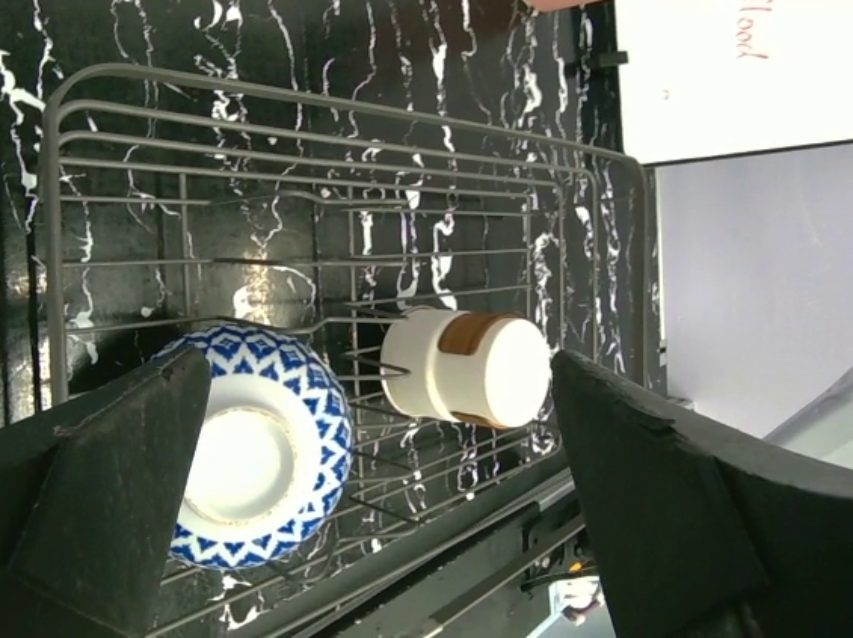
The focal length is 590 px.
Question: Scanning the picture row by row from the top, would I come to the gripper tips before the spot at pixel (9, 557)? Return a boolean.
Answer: true

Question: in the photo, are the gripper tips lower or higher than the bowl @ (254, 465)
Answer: higher

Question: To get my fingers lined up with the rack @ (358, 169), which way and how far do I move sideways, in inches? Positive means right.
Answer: -0.8

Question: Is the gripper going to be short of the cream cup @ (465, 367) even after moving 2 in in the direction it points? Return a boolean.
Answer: true

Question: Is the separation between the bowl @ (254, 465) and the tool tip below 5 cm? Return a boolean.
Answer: false

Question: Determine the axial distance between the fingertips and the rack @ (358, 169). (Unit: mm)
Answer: 237

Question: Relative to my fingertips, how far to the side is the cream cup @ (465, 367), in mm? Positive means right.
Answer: 45

